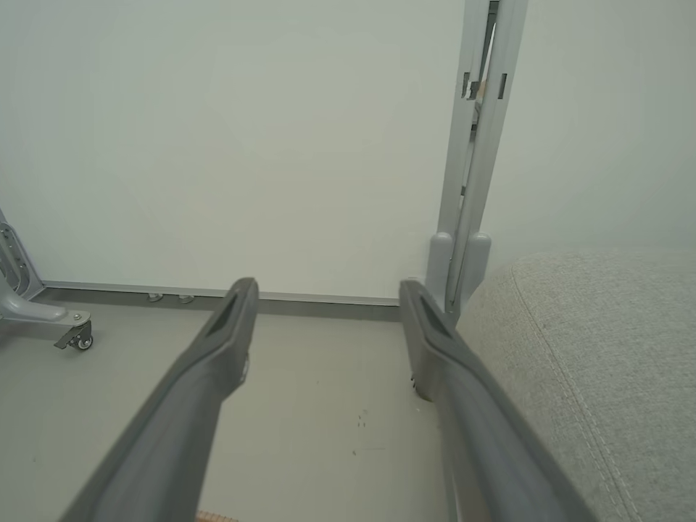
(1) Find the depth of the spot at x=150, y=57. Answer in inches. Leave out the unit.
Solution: 21.6
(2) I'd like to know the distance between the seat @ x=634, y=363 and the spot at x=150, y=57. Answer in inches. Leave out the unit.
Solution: 28.5
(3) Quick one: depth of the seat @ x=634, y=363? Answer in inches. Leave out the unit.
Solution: 10.3
